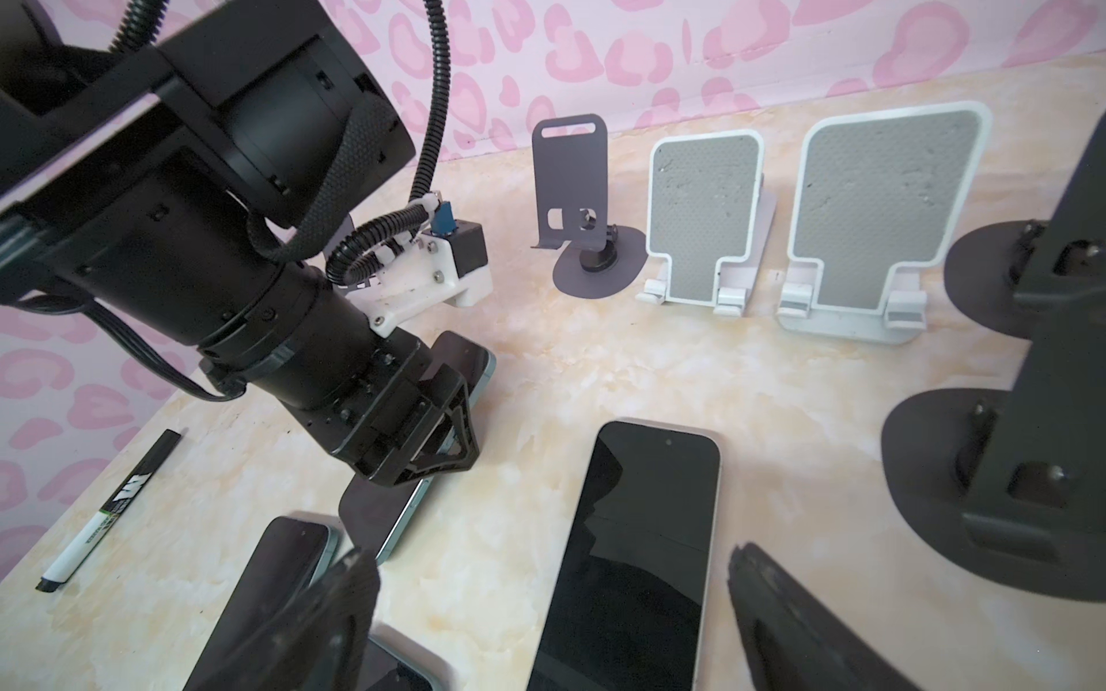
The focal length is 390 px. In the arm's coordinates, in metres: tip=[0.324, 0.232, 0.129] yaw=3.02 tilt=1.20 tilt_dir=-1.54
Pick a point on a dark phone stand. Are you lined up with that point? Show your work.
Dark phone stand: pixel (601, 262)
Spot straight below the gripper: (643, 631)
Error right in the image ≈ 0.002 m
Error up in the image ≈ 0.239 m
Image right, in the arm's axes = (cos(yaw), sin(yaw)) = (cos(3.02), sin(3.02)) = (-0.993, 0.121)
Image up, in the arm's axes = (-sin(yaw), cos(yaw)) = (-0.121, -0.993)
Move = error right · image right + error up · image up = 0.002 · (-0.993, 0.121) + 0.239 · (-0.121, -0.993) = (-0.031, -0.237) m
Target = tip + move = (0.324, 0.232) + (-0.031, -0.237) = (0.293, -0.005) m
Distance to move = √((-0.031)² + (-0.237)²) = 0.239 m
Lined up (within 0.02 m)? 0.239 ≥ 0.02, so no
